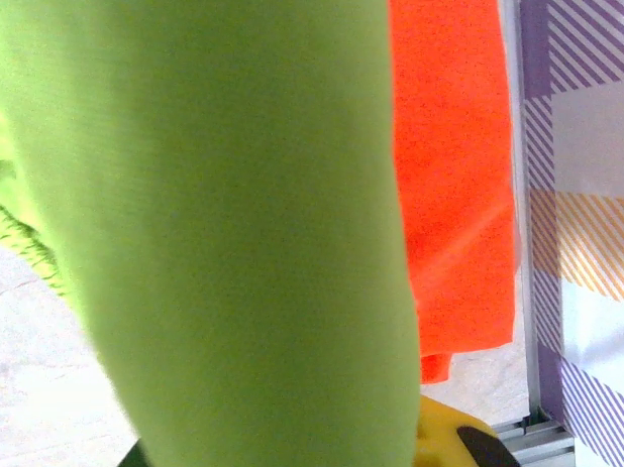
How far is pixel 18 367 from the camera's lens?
12.78 inches

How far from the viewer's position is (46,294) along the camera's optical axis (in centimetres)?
31.6

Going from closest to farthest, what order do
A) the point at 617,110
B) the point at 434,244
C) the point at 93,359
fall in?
1. the point at 434,244
2. the point at 617,110
3. the point at 93,359

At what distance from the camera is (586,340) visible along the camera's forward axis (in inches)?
14.59

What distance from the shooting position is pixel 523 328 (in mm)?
380

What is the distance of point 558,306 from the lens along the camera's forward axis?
395 millimetres

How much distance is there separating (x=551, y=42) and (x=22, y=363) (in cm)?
52.3

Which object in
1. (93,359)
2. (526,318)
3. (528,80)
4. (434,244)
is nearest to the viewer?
(434,244)

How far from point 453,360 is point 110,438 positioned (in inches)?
12.69

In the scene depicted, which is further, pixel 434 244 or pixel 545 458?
pixel 545 458

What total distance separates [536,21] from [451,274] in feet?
0.809

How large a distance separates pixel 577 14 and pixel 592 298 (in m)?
0.238

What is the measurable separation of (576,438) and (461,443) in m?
0.474

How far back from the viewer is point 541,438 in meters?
0.422

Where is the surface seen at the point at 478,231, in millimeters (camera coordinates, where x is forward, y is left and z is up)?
(270, -113, 1)

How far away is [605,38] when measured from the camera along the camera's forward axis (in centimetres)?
29.2

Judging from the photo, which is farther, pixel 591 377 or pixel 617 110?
pixel 591 377

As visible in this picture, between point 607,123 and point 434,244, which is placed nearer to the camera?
point 434,244

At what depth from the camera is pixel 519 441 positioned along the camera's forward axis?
42.0 centimetres

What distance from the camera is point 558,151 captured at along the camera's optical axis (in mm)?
356

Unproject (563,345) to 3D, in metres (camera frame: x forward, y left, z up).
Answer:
(0.402, -0.257, -0.114)

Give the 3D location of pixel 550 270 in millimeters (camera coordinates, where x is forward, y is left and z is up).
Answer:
(394, -239, -37)

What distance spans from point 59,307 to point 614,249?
1.489 feet
